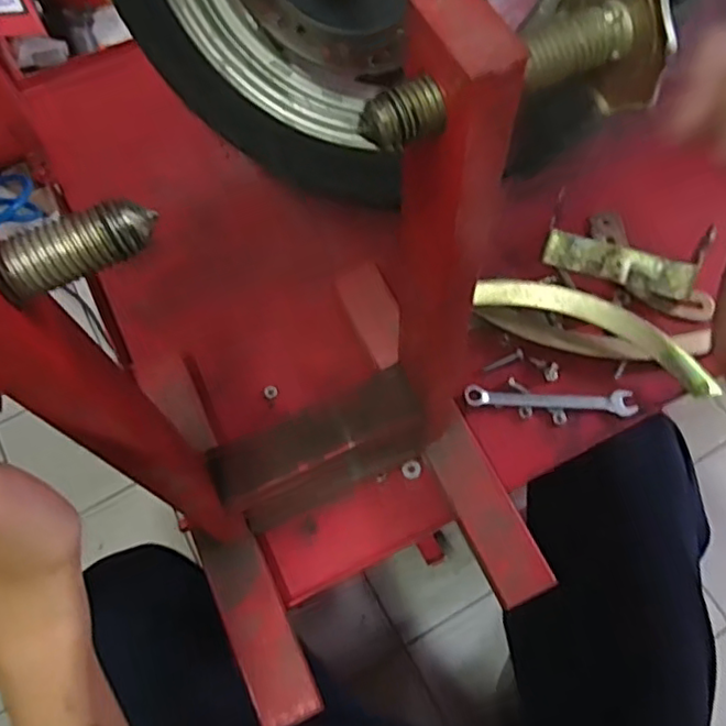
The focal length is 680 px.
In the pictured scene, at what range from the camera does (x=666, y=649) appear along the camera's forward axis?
54.0 centimetres

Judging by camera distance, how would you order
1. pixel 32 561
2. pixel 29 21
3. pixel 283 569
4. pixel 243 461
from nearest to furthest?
pixel 32 561 < pixel 243 461 < pixel 283 569 < pixel 29 21

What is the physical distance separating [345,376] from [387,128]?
0.377 meters

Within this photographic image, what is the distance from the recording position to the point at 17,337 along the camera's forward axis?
0.189 meters

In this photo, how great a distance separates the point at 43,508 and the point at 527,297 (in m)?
0.427

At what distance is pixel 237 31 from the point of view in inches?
21.58

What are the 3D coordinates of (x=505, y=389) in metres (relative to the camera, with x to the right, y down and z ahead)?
(0.116, 0.022, 0.549)

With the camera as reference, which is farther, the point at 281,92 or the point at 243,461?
the point at 281,92

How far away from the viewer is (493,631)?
947 mm

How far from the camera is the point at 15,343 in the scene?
0.189 metres

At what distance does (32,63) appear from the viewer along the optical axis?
1.373 m

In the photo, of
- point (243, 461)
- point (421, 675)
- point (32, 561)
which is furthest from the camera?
point (421, 675)

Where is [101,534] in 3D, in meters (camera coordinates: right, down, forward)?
(-0.397, 0.260, 1.026)

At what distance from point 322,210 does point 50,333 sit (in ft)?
1.339

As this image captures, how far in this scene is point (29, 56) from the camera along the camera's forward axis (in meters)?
1.373

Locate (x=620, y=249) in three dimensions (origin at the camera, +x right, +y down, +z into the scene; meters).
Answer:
(0.221, -0.098, 0.579)

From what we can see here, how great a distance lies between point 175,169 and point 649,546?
563 mm

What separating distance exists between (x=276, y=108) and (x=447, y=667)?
0.768 m

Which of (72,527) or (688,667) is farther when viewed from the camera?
(688,667)

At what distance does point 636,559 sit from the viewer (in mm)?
555

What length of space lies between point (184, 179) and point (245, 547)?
1.291 feet

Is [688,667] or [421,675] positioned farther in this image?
[421,675]

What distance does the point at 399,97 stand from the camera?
0.204m
